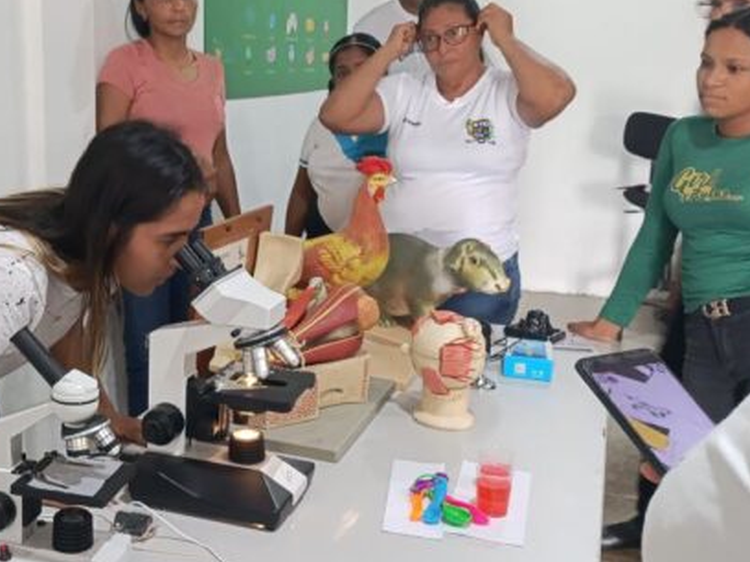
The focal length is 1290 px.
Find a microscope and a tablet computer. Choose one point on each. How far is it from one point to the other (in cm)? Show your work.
Microscope: at (221, 403), depth ≈ 196.2 cm
Tablet computer: at (647, 404), depth ≈ 198.8 cm
Gap across the image ≈ 65.9 cm
Depth gap = 198.8 − 196.2 = 2.6 cm
Distance = √(gap across the image² + depth gap²) = √(65.9² + 2.6²) = 66.0 cm
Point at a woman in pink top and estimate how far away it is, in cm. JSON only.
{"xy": [175, 107], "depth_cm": 309.9}
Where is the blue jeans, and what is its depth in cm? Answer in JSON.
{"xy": [149, 322], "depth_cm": 306.7}
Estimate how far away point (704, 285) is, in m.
2.600
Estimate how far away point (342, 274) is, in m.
2.387
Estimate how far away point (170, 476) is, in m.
1.901
